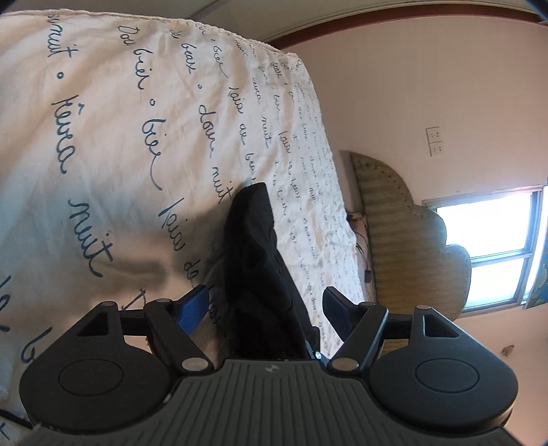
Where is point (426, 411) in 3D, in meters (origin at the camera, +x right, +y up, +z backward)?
(0.035, -0.040, -0.038)

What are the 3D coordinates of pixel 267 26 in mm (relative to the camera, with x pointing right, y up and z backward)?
(-9, 990, -949)

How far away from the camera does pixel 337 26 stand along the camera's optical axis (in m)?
1.05

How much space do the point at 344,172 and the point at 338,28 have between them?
35.35 inches

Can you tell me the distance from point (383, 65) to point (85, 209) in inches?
61.11

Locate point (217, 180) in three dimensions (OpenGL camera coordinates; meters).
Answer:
(-0.048, 0.047, -0.234)

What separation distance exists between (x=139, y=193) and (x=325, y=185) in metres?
0.52

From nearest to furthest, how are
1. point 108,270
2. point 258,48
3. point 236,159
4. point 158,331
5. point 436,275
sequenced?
point 158,331
point 108,270
point 236,159
point 258,48
point 436,275

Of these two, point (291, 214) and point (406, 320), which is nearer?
point (406, 320)

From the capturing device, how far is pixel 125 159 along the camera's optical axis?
0.14 m

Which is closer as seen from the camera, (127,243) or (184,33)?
(127,243)

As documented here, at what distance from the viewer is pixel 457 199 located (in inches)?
52.18

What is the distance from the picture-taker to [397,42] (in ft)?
3.32

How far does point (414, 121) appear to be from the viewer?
3.986 feet

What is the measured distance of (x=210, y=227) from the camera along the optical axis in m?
0.22

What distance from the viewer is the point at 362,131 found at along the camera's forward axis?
1.36 meters

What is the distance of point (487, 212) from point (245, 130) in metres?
1.85

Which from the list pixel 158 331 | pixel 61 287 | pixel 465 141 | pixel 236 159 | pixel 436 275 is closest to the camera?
pixel 158 331

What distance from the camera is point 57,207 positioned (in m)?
0.10

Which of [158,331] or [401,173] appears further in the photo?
[401,173]

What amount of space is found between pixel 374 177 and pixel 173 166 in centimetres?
145.9

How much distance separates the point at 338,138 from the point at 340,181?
0.28m

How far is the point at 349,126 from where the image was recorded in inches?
54.01
